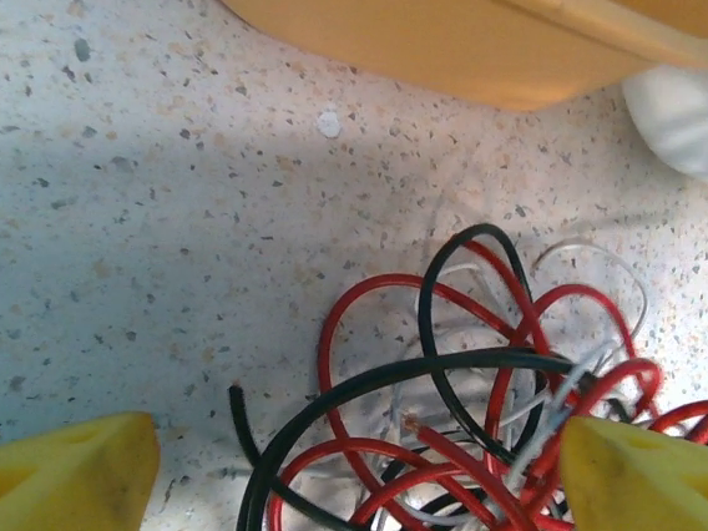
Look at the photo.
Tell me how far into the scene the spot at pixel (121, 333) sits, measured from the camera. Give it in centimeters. The depth is 11.2cm.
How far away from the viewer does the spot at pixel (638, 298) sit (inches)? 7.4in from the camera.
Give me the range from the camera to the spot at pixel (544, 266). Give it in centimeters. It's roughly 16.8cm from the lens.
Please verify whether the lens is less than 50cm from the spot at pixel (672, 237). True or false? True
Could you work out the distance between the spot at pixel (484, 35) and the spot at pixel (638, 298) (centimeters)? Straight line: 13.1cm.
